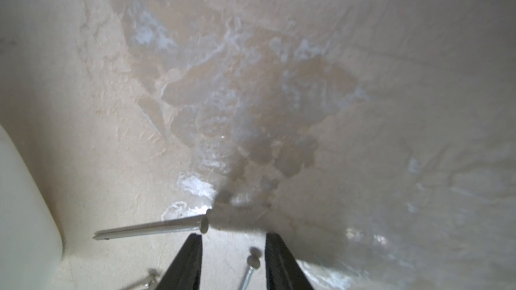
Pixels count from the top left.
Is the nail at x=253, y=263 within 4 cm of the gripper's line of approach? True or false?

True.

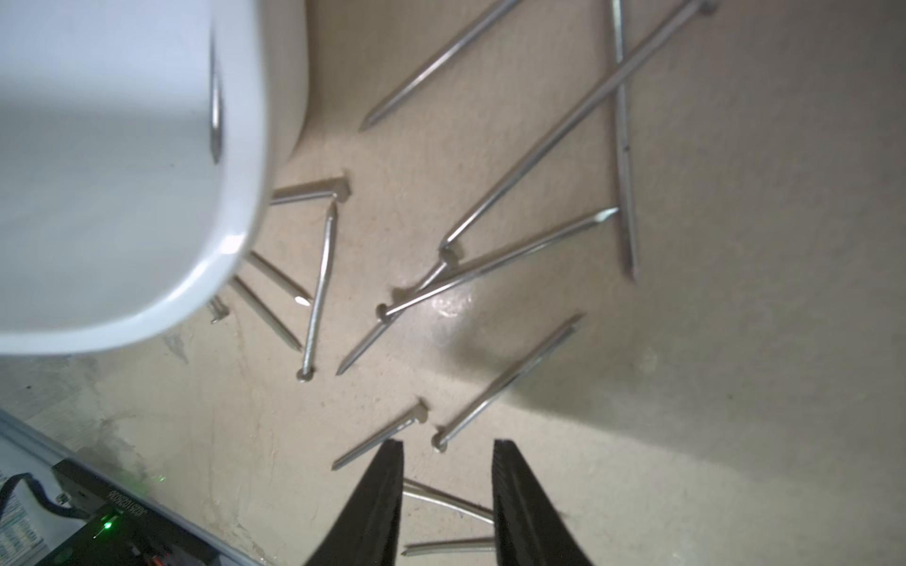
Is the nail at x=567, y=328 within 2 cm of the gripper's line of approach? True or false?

False.

